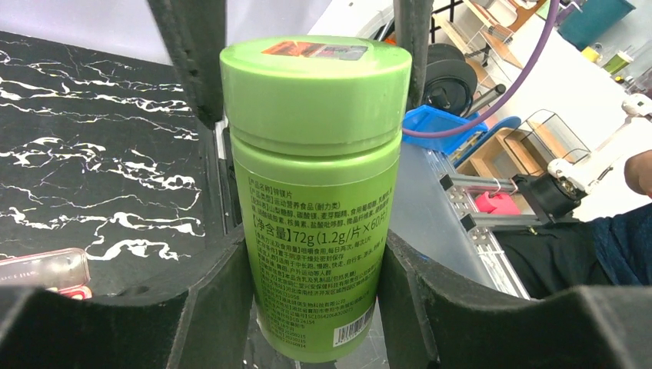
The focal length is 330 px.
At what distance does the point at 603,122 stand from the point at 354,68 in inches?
91.94

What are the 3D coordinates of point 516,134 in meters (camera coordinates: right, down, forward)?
(1.229, -0.330, 2.064)

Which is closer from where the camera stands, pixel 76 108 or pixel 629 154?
pixel 76 108

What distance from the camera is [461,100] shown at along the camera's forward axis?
78.3 cm

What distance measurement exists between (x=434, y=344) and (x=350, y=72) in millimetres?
58

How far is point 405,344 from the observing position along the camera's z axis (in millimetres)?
89

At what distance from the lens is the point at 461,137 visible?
83.0 cm

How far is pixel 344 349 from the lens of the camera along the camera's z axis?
12.0 centimetres

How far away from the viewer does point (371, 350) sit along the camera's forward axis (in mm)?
453

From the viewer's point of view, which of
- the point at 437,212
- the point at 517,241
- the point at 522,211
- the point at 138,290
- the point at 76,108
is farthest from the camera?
the point at 522,211

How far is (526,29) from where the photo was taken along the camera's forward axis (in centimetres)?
214.6

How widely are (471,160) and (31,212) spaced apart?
2.238m

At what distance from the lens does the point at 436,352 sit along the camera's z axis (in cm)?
6.7

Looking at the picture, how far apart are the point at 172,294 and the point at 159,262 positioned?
381mm

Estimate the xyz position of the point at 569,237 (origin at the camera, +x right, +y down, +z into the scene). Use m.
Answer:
(0.622, 0.123, 0.819)

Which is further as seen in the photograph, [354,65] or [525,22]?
[525,22]

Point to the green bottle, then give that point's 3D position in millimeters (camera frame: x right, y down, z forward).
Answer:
[315,193], at (-1, 1, 82)

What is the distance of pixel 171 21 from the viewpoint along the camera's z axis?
9.3cm
